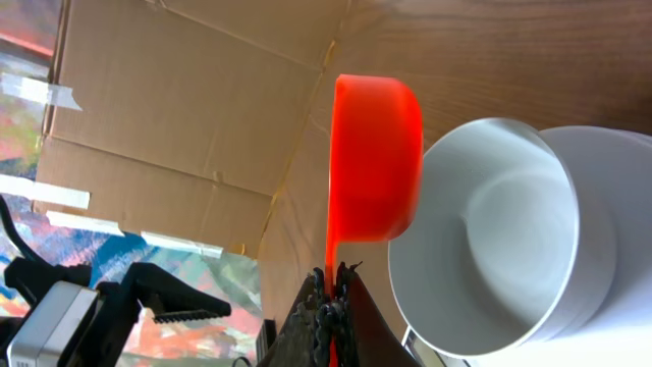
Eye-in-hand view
<question>Which is closest to the camera between the point at (158,241) and the point at (574,280)? Use a full sentence.</question>
<answer>Of the point at (158,241) and the point at (574,280), the one in front from the camera's view is the point at (574,280).</answer>
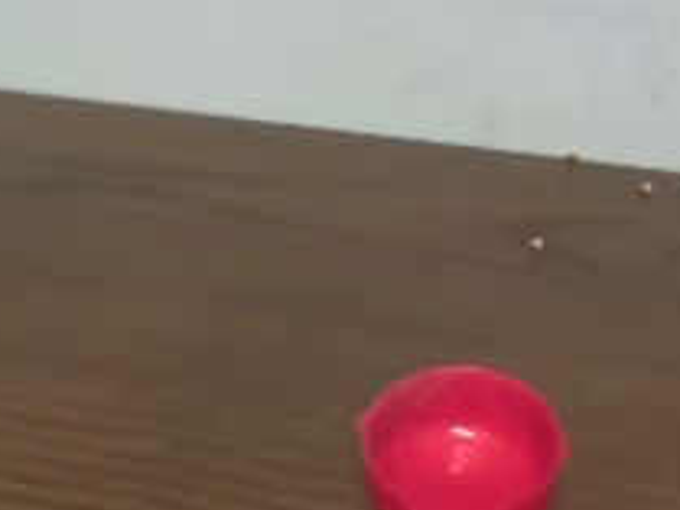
<question>Which is closest to the camera between the point at (167,92) and the point at (323,384)? Use a full sentence.</question>
<answer>Of the point at (167,92) and the point at (323,384), the one in front from the camera's view is the point at (323,384).</answer>
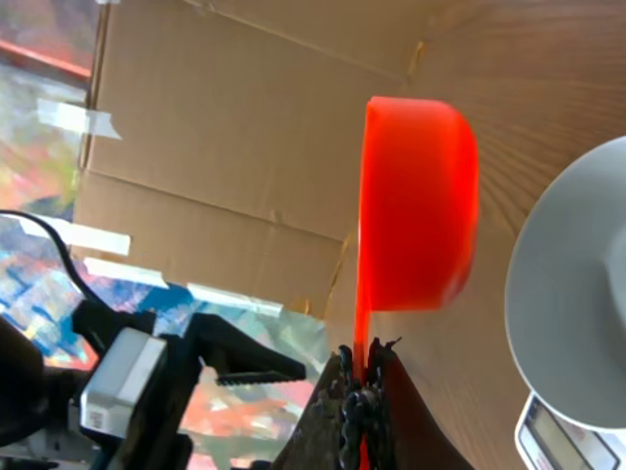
<question>Which is closest to the camera between the point at (584,439) and the point at (309,312)? Use a full sentence.</question>
<answer>Of the point at (584,439) and the point at (309,312), the one in front from the camera's view is the point at (584,439).</answer>
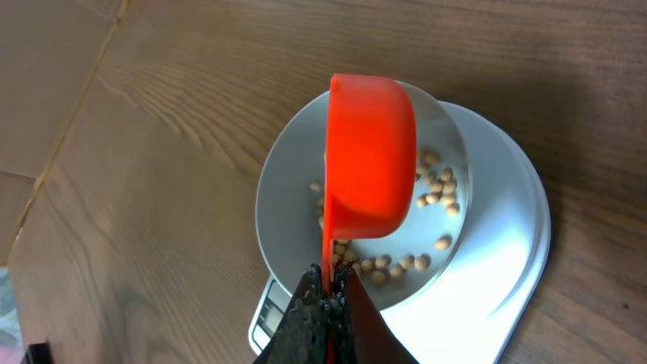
<question>Which is closest to the camera between the point at (37,30) and the point at (595,157)? Use a full sentence.</question>
<answer>Of the point at (37,30) and the point at (595,157), the one in front from the camera's view is the point at (595,157).</answer>
